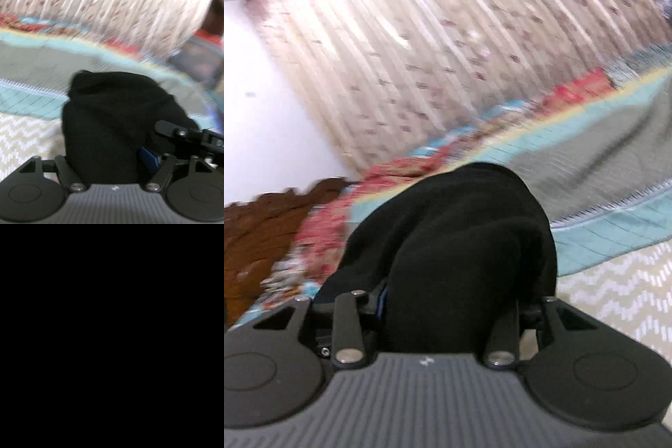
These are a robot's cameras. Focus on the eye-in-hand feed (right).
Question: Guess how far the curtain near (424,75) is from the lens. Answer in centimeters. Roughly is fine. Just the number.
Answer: 110

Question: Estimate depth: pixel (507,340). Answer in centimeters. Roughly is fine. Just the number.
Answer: 6

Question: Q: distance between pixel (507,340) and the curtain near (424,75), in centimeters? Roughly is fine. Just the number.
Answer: 129

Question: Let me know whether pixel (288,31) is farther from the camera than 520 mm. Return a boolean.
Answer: True

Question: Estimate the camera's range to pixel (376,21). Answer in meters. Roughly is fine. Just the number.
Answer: 0.98

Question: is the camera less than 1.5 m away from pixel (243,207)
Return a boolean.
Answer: True

